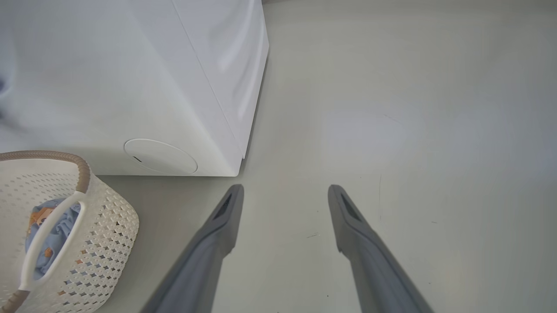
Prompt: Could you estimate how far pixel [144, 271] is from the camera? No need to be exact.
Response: Somewhere near 32 centimeters.

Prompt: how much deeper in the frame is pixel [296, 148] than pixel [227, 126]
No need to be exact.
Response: 9 centimeters behind.

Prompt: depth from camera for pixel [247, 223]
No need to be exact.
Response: Approximately 33 centimeters.

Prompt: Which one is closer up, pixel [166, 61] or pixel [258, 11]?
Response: Should be pixel [166, 61].

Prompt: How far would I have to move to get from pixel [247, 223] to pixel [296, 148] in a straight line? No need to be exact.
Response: approx 16 centimeters

